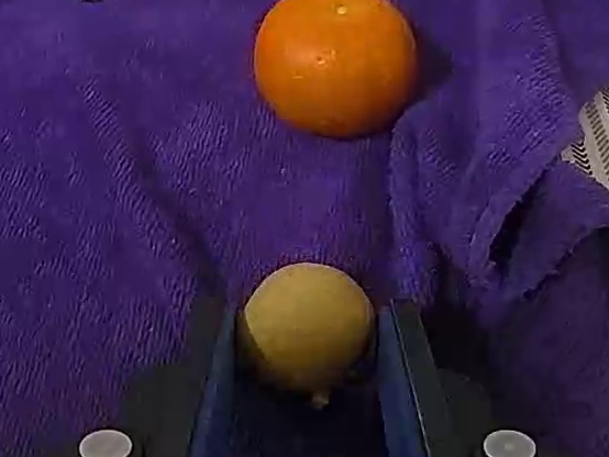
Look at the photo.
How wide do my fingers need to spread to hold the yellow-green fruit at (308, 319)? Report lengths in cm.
2.1 cm
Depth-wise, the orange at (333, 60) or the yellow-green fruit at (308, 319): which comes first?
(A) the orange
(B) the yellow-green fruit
(B) the yellow-green fruit
